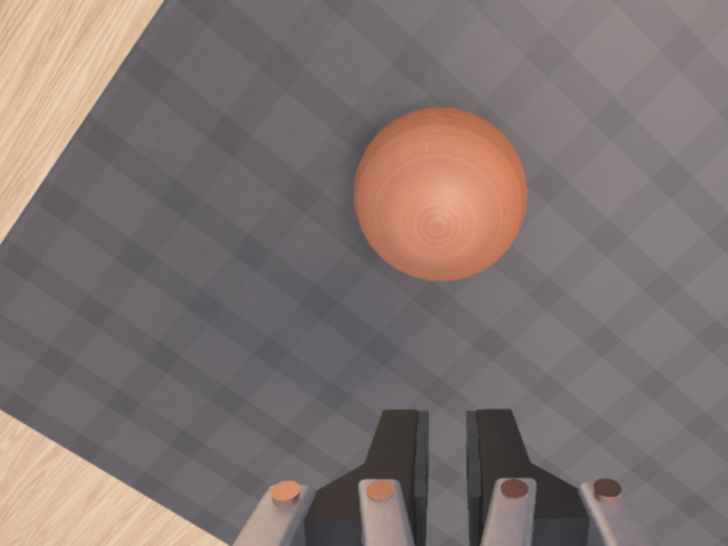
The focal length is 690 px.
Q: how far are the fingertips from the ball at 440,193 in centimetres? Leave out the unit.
11.3
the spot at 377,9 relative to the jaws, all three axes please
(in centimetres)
left 2.7, up 7.2 and forward 17.5
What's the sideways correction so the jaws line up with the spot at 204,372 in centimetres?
left 12.2
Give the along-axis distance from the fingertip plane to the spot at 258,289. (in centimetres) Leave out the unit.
18.1
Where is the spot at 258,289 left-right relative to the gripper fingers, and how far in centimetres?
left 8.9
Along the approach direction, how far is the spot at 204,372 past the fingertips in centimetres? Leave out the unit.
18.3
